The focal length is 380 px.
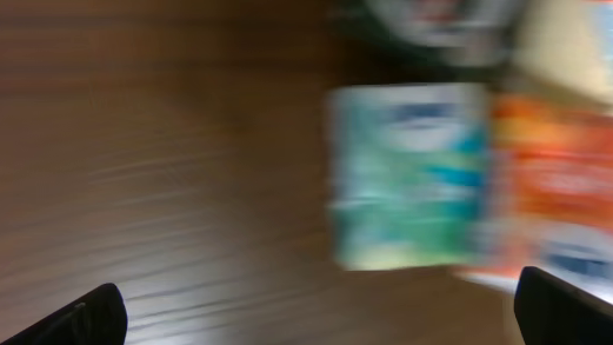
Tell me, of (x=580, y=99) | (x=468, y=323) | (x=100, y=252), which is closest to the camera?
(x=580, y=99)

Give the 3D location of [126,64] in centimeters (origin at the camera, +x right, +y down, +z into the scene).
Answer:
(-7.6, -4.5, 16.0)

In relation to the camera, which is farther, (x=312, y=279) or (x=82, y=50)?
(x=312, y=279)

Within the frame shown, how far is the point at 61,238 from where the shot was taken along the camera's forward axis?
0.166 m

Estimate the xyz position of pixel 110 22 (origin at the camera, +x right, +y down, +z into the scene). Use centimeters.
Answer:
(-8.1, -6.2, 15.7)

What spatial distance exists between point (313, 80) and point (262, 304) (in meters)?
0.107

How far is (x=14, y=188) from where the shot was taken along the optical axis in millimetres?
161

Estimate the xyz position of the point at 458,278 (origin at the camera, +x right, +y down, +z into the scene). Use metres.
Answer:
(0.078, 0.054, 0.194)

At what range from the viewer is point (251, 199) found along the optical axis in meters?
0.175

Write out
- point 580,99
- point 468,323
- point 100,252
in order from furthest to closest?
point 468,323, point 100,252, point 580,99

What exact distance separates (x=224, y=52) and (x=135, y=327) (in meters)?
0.131

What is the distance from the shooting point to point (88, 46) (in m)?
0.157

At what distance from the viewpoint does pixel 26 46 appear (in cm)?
15.4

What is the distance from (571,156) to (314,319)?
131 mm

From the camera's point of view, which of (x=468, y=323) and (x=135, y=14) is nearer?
(x=135, y=14)

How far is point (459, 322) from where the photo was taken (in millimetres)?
198

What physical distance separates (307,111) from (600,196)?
4.76 inches

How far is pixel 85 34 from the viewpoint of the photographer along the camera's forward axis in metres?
0.157

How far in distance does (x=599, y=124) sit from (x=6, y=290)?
0.252 m

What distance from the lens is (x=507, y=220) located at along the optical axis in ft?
0.480

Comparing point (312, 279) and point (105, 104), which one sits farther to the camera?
point (312, 279)

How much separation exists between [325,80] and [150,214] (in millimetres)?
98

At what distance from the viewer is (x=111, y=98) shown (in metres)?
0.161
